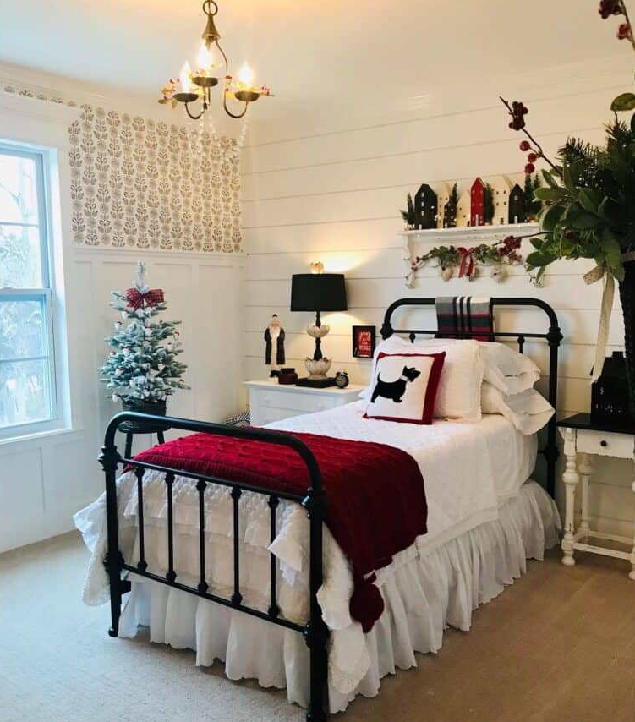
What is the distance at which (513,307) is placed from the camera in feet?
13.1

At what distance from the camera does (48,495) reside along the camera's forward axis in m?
4.05

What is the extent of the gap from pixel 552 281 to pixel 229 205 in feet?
8.07

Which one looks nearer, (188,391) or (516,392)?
(516,392)

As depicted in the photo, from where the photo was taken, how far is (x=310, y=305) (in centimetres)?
446

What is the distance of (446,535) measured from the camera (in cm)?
287

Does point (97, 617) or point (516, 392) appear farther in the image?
point (516, 392)

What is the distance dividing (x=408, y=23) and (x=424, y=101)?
1142 mm

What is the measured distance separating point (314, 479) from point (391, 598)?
2.17 ft

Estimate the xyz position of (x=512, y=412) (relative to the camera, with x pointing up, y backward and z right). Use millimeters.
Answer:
(-265, -3559, 1013)

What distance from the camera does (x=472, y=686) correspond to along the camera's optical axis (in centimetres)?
248

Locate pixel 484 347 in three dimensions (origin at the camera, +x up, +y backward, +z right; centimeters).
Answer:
(7, -360, 87)

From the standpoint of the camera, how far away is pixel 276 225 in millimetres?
5033

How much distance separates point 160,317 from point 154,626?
2328 millimetres

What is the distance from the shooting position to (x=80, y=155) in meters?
4.13

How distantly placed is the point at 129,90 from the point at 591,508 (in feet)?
12.1

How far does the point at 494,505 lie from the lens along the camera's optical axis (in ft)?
10.3

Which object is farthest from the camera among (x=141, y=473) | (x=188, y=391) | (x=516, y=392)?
(x=188, y=391)

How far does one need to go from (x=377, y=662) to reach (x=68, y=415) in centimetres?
252

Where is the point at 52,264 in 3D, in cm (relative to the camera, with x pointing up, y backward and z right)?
(57, -408, -158)

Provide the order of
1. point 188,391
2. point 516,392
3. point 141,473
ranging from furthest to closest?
point 188,391 → point 516,392 → point 141,473

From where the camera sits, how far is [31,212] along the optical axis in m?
4.00

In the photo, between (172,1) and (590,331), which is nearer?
(172,1)
